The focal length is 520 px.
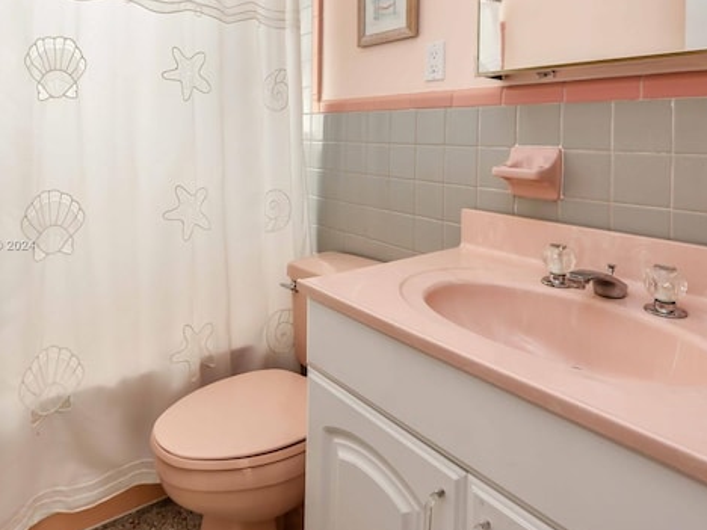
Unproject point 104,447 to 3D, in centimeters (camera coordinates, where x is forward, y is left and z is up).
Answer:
(135, 66, -48)

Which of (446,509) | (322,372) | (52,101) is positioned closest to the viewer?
(446,509)

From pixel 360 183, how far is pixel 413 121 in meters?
0.27

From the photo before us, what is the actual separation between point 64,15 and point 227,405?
0.99 meters

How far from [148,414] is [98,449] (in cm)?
15

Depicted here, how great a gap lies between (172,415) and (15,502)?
1.44 feet

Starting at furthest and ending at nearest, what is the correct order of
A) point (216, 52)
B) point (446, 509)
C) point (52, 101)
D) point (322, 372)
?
point (216, 52)
point (52, 101)
point (322, 372)
point (446, 509)

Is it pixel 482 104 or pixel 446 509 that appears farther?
pixel 482 104

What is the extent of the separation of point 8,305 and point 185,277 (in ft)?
1.37

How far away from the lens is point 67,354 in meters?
1.25

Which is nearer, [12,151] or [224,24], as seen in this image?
[12,151]

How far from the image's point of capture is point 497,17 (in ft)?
3.67

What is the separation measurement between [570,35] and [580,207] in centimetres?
34

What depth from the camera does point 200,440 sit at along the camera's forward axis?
3.72ft

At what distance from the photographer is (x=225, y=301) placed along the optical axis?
148 centimetres

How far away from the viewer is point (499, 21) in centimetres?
112

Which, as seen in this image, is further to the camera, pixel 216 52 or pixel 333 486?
pixel 216 52

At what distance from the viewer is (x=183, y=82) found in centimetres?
131

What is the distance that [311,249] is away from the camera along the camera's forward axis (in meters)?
1.68

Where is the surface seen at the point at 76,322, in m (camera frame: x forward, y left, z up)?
(1.25, 0.69, -0.14)

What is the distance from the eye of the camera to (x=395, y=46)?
1.39 metres

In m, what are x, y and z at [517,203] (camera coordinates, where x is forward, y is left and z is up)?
(1.15, -0.36, 0.14)

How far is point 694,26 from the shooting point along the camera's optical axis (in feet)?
2.82
